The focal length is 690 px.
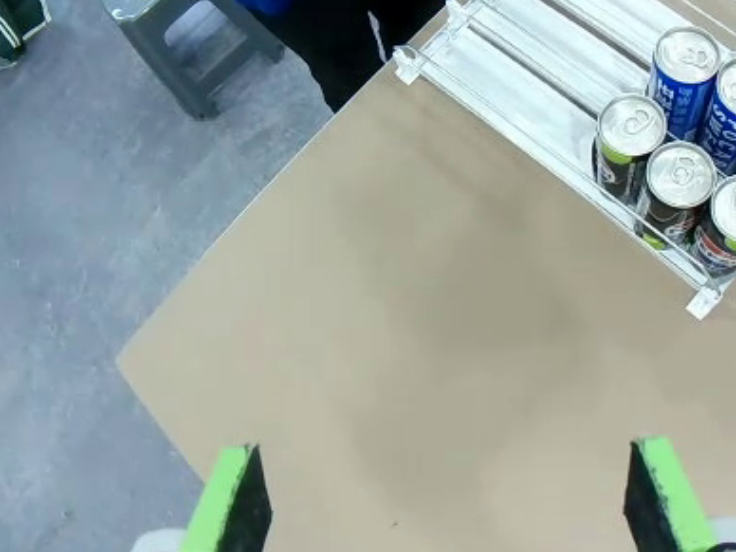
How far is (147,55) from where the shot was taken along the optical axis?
1.568 meters

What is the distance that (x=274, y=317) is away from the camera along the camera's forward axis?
2.130ft

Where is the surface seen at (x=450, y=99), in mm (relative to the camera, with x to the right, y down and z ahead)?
(79, -172, 646)

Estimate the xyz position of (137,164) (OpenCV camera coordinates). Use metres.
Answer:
(-0.665, -0.311, 1.865)

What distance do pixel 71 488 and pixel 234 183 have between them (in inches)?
37.42

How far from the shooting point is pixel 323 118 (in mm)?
1726

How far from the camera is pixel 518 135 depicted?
611mm

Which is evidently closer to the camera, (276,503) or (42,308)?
(276,503)

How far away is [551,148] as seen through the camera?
60.0 cm

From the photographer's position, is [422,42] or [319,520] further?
[422,42]

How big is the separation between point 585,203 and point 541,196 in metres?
0.040

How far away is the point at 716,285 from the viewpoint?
1.691 ft

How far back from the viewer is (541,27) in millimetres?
630

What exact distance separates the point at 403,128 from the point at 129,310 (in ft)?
4.334

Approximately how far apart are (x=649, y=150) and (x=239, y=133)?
1.465 m

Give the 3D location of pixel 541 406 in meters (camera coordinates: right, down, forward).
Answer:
(0.146, 0.112, 0.559)

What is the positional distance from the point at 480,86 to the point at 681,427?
0.367 m

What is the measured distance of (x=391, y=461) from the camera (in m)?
0.587

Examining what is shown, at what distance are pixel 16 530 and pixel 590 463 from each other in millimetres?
1803

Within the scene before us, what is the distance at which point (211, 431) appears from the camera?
64.3 cm

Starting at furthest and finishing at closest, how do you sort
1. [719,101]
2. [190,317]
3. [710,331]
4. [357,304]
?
1. [190,317]
2. [357,304]
3. [710,331]
4. [719,101]

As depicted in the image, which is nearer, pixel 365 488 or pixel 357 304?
pixel 365 488

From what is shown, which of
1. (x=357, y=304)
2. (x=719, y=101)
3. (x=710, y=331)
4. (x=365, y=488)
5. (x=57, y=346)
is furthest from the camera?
(x=57, y=346)
